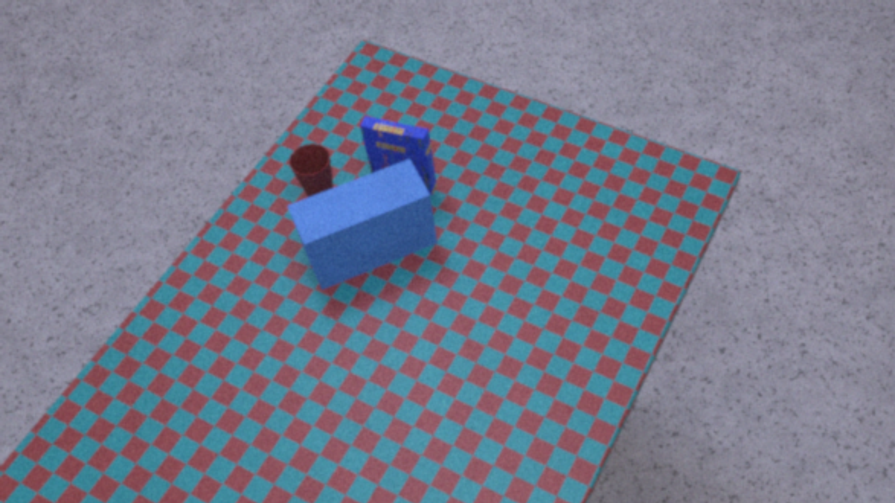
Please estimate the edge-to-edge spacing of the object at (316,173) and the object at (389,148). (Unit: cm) 4.2
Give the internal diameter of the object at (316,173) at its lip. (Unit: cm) 4.6
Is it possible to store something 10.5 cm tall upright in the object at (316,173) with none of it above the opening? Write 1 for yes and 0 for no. 0
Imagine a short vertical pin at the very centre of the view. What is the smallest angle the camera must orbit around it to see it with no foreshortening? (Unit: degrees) 55
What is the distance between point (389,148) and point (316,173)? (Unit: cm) 8.9
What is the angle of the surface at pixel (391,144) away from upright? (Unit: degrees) 0
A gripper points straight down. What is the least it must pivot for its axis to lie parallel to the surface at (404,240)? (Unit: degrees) 0
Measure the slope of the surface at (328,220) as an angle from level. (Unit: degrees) 0
